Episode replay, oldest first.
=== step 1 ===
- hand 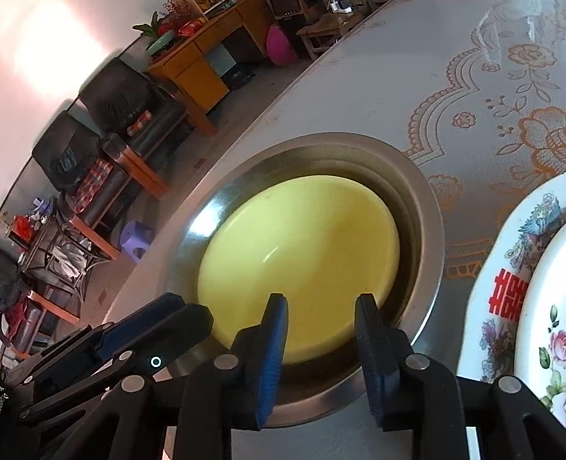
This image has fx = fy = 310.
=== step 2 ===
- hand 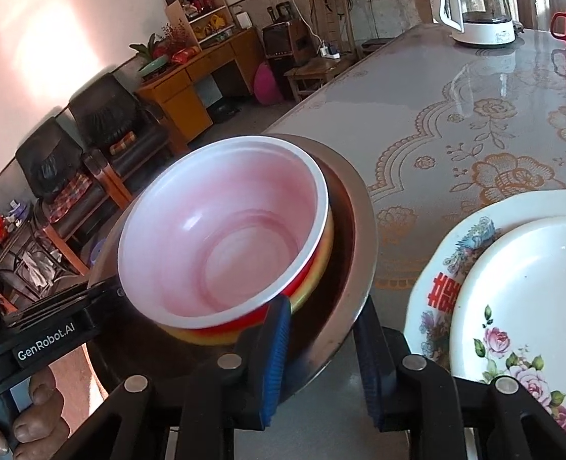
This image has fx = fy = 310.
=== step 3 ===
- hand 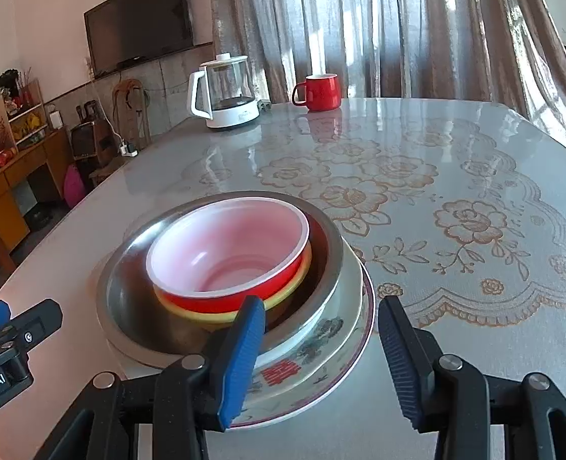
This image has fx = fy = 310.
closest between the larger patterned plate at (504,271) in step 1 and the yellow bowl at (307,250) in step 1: larger patterned plate
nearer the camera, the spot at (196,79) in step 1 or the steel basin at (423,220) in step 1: steel basin at (423,220) in step 1
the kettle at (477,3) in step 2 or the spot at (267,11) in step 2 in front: kettle at (477,3) in step 2
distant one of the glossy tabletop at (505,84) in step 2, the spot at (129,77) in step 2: spot at (129,77) in step 2
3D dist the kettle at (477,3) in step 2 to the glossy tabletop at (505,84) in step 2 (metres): 0.22
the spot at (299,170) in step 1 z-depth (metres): 0.20
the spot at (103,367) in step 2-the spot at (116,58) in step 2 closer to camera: spot at (103,367) in step 2
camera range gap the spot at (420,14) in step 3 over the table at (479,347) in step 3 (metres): 1.16
